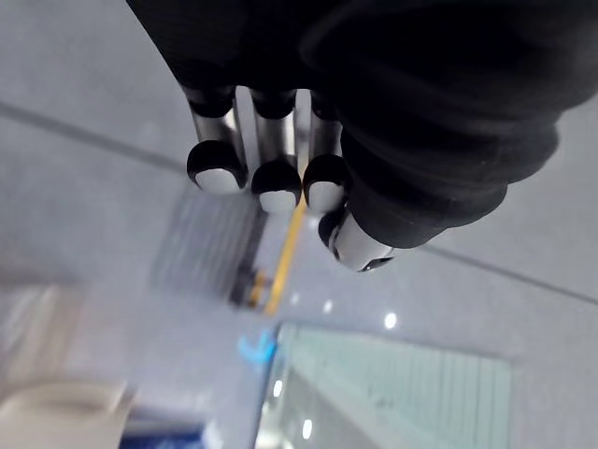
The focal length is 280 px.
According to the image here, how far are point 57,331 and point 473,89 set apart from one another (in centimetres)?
47.7

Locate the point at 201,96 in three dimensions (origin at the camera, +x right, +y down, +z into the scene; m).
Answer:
(-0.036, -0.046, 0.095)

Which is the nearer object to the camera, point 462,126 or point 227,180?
point 462,126

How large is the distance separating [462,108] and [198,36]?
0.194 ft

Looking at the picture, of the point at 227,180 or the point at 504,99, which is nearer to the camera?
the point at 504,99

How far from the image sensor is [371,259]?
0.388 ft

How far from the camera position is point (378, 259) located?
12.2 centimetres

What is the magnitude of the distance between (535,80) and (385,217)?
41 mm

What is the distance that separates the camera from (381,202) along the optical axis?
0.226ft

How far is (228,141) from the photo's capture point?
121mm

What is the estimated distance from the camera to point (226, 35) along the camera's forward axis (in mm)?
63

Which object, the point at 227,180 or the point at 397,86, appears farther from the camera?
the point at 227,180

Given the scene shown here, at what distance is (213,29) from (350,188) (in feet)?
0.179

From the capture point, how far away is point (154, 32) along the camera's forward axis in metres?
0.069

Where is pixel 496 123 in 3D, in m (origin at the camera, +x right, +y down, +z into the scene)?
(0.032, -0.019, 0.048)

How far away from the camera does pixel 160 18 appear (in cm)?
6.1

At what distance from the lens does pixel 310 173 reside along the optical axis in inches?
4.25

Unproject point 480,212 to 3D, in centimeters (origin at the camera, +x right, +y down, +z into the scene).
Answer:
(4.1, -0.5, 6.6)

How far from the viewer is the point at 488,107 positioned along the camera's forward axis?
0.045m

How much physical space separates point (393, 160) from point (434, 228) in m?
0.024

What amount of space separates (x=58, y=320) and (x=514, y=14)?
0.480 meters
